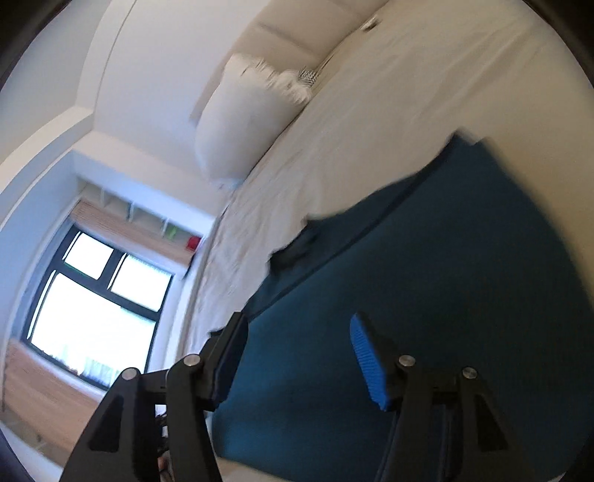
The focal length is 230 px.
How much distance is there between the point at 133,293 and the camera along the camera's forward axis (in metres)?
2.13

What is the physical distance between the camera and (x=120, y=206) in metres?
2.04

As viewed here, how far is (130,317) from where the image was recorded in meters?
1.98

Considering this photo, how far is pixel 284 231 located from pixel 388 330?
0.29 metres

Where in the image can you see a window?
(92, 296)

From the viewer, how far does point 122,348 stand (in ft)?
5.73

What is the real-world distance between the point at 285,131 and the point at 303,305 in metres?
0.97

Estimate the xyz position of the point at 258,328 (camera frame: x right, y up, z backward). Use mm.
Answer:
(-48, -94, -281)

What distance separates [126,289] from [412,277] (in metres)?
2.85

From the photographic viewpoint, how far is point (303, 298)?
0.754 ft

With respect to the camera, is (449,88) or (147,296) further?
(147,296)

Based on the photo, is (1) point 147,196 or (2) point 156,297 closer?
(1) point 147,196

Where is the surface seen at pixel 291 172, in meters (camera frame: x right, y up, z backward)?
(-0.012, 0.204, -0.539)

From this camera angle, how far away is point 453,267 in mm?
116

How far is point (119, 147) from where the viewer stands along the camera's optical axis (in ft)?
5.44

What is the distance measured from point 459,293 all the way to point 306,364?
0.449ft

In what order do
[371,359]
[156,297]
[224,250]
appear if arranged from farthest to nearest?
[156,297] → [224,250] → [371,359]

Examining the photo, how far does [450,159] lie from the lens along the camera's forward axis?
14.9 centimetres
